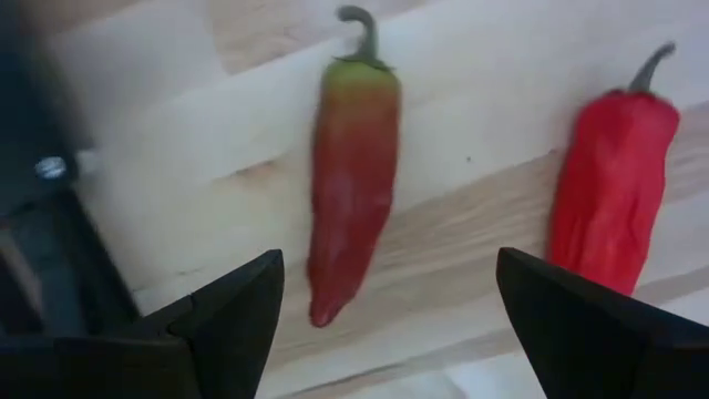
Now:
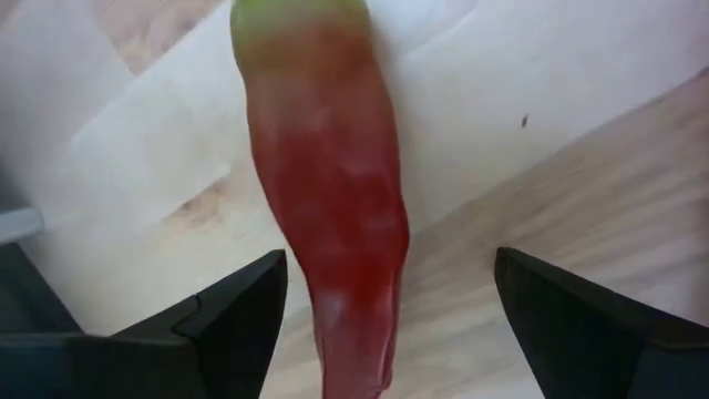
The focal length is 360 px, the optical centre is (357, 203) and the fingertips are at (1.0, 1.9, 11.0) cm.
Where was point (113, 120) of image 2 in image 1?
[199, 101]
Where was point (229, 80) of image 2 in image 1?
[300, 99]
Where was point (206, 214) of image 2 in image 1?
[255, 181]
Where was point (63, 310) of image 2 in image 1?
[95, 237]
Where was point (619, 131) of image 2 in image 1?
[512, 173]
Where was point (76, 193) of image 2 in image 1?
[145, 147]
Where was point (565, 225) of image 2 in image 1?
[475, 220]
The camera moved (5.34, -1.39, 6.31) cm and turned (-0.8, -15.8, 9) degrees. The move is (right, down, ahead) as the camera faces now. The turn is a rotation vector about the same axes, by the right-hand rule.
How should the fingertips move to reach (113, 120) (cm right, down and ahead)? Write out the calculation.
Match in image 1: (199, 101)
Lens distortion: small
Without the rotation = (199, 101) rotated by (0.8, 15.8, -9) degrees = (293, 121)
Parallax in x = 293 - 113 = 180 px
Pixels from centre = 293 - 357 = -64 px
Depth = (focal length * move right - pixels from centre * move ahead) / parallax = (360 * 5.34 - (-64) * 6.31) / 180 = (1922.4 - (-403.84)) / 180 = 2326.24 / 180 = 12.9 cm
Right of the camera ≈ -8.9 cm
Down from the camera ≈ -3.0 cm
From the fingertips = (right, down, depth) - fingertips = (-8.9, -3.0, 12.9) - (1.0, 1.9, 11.0) = (-9.9, -4.9, 1.9) cm
Between the fingers? no
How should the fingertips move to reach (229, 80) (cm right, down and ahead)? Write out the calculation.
Match in image 1: (300, 99)
Lens distortion: small
Without the rotation = (300, 99) rotated by (0.8, 15.8, -9) degrees = (384, 97)
Parallax in x = 384 - 229 = 155 px
Pixels from centre = 384 - 357 = 27 px
Depth = (focal length * move right - pixels from centre * move ahead) / parallax = (360 * 5.34 - 27 * 6.31) / 155 = (1922.4 - 170.37) / 155 = 1752.03 / 155 = 11.3 cm
Right of the camera = (x - centre x) * depth / focal length = (229 - 357) * 11.3 / 360 = -4.0 cm
Down from the camera = (y - centre y) * depth / focal length = (80 - 203) * 11.3 / 360 = -3.9 cm
From the fingertips = (right, down, depth) - fingertips = (-4.0, -3.9, 11.3) - (1.0, 1.9, 11.0) = (-5.0, -5.8, 0.3) cm
Between the fingers? no
